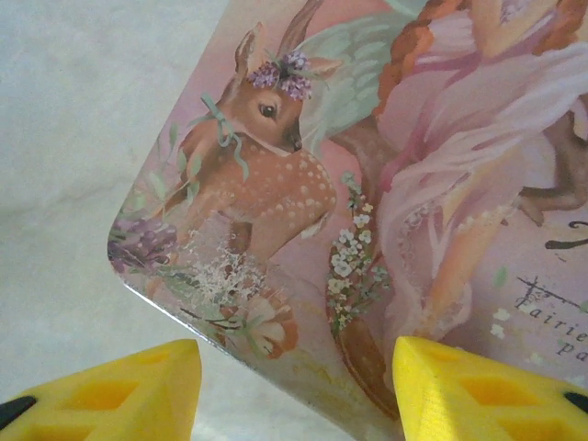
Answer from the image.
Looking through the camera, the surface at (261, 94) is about 10 centimetres away.
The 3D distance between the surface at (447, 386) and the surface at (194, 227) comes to 7 centimetres.
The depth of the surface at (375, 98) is 9 centimetres.
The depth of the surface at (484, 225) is 8 centimetres.
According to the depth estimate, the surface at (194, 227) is 10 centimetres from the camera.
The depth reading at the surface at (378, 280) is 9 centimetres.
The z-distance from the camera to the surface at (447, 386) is 7 centimetres.
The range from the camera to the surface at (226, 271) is 10 centimetres.
